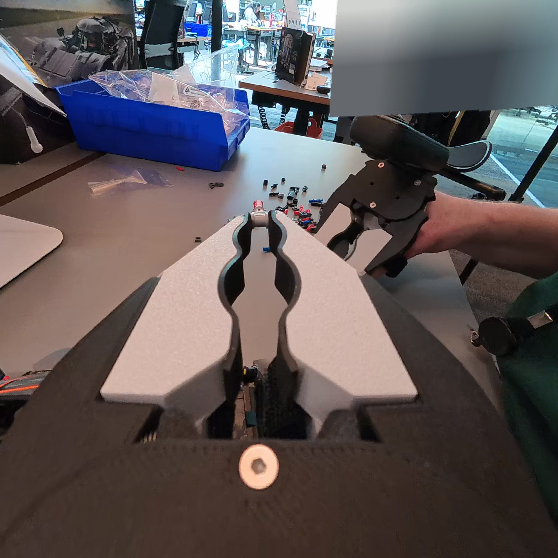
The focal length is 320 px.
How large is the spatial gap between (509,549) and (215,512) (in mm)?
39

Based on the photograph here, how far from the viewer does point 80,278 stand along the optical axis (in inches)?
12.13

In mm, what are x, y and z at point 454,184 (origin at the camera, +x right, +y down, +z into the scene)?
(1243, -699, 2284)

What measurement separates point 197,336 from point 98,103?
1.850 ft

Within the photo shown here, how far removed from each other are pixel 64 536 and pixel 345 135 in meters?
1.987

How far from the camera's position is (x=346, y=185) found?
1.055 ft

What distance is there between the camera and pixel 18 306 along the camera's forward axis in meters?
0.272

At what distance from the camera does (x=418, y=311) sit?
353mm

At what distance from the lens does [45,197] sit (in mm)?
403

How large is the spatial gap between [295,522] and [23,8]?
25.85 inches

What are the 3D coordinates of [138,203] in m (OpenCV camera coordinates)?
(-0.201, -0.110, 0.427)

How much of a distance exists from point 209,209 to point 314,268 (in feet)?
1.238

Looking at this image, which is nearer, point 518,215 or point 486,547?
point 486,547

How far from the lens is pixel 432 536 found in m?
0.047

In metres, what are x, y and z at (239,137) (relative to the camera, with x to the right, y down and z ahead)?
(-0.078, -0.273, 0.572)

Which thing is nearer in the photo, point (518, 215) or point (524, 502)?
point (524, 502)

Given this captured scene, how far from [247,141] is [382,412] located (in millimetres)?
712

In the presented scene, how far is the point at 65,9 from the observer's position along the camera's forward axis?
453 mm

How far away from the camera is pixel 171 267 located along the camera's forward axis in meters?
0.097

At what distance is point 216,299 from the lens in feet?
0.283
